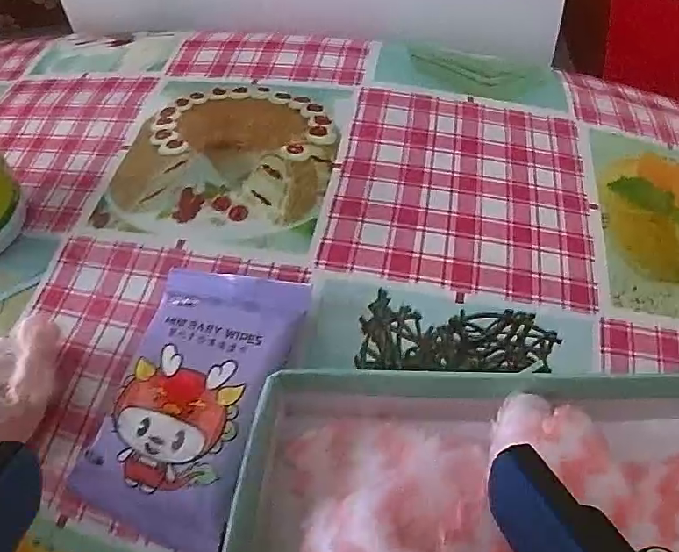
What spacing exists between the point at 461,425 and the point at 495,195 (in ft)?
0.37

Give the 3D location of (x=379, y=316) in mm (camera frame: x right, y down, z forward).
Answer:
(15, 15, 205)

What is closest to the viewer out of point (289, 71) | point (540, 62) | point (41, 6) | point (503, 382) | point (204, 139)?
point (503, 382)

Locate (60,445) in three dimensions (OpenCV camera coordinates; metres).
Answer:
(-0.102, 0.064, 0.174)

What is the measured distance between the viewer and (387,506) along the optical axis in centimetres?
12.4

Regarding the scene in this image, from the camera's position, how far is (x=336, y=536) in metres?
0.12

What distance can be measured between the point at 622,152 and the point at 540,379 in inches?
6.49

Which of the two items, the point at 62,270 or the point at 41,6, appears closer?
the point at 62,270

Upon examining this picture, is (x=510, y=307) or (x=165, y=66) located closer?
(x=510, y=307)

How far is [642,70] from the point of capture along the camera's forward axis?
13.49 inches

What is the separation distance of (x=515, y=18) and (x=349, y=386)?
28.6cm

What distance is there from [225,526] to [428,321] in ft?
0.34

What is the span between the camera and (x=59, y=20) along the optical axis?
516 millimetres

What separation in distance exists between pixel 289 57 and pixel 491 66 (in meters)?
0.12

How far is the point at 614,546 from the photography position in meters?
0.07

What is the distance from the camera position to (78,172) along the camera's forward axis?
258mm

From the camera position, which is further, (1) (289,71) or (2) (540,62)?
(2) (540,62)

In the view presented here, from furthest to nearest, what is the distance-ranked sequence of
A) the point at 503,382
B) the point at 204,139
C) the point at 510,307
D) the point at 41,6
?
1. the point at 41,6
2. the point at 204,139
3. the point at 510,307
4. the point at 503,382

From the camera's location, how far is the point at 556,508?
0.283ft

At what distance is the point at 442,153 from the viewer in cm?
25.6

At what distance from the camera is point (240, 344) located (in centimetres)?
18.5

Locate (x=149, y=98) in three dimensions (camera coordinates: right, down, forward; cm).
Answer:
(-10.7, -10.4, 28.6)

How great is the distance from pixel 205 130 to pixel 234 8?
147mm
